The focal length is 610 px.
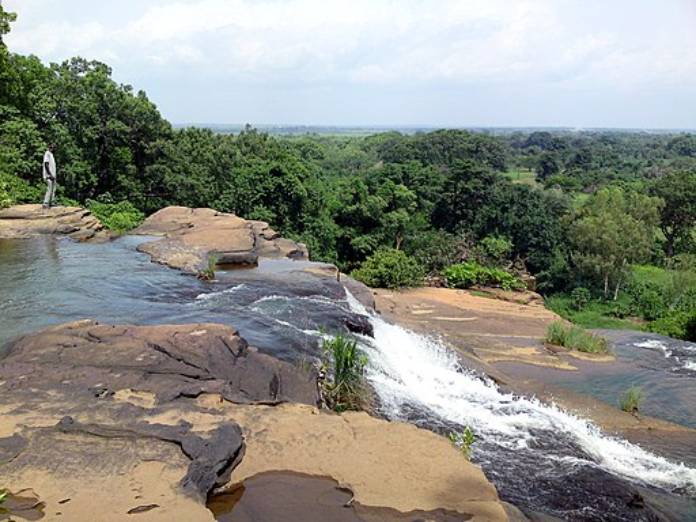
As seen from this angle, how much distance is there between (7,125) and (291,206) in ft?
33.3

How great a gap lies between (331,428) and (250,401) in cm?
92

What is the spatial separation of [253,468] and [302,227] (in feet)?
64.5

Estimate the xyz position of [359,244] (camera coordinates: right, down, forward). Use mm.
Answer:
(491, -704, 26141)

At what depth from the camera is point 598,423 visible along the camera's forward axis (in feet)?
31.2

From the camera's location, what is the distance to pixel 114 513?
3.93 metres

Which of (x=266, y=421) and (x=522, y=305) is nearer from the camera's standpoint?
(x=266, y=421)

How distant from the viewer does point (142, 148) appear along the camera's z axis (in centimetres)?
2136

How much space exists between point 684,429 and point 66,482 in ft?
30.3

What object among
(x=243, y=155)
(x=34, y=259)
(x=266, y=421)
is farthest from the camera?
(x=243, y=155)

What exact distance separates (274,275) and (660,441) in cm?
713

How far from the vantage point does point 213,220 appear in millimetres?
15320

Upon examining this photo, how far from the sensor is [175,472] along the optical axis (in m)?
4.50

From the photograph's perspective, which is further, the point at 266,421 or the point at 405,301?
the point at 405,301

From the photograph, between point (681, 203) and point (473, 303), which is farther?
point (681, 203)

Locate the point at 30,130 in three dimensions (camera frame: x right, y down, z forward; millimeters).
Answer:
(-8801, -3617, 16984)

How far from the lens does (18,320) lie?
8.13 metres

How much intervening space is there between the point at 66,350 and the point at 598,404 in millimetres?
8309

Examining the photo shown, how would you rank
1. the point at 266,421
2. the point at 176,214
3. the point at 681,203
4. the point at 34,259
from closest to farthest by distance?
the point at 266,421
the point at 34,259
the point at 176,214
the point at 681,203

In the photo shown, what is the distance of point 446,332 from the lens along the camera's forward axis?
1395 centimetres

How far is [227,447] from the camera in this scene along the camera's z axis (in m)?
4.88

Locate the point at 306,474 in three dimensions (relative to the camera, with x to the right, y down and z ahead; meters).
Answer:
(-0.33, 1.68, 4.83)

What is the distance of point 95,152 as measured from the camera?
20.3m
